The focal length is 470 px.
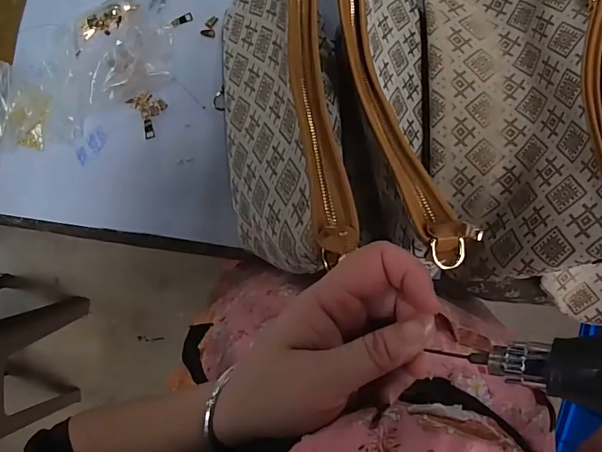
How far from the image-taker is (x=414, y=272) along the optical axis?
8.13 inches

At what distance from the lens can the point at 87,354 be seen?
4.142 ft

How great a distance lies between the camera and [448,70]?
0.425 m

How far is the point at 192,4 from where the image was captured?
0.520 m

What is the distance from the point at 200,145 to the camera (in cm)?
51.9

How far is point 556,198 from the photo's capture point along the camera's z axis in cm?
35.6

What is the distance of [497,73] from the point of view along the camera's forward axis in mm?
428

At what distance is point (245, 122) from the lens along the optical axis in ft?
1.463

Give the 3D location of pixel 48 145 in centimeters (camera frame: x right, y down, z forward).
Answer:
(-31.3, -10.2, 51.8)

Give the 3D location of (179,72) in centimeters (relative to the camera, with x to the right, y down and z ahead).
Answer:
(-14.2, -17.9, 51.6)

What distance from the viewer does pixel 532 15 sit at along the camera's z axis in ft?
1.278

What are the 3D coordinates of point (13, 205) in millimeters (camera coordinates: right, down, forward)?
(-373, -31, 527)
